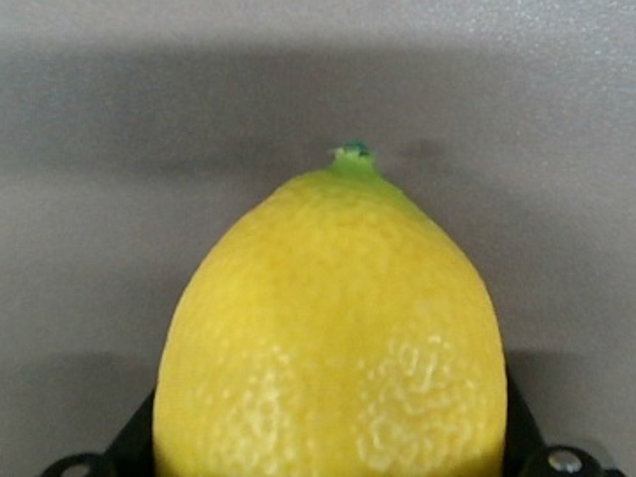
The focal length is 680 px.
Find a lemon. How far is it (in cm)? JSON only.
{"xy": [332, 395], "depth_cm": 10.7}
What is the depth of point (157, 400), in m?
0.119
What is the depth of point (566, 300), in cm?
16.1
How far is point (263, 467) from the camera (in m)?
0.104
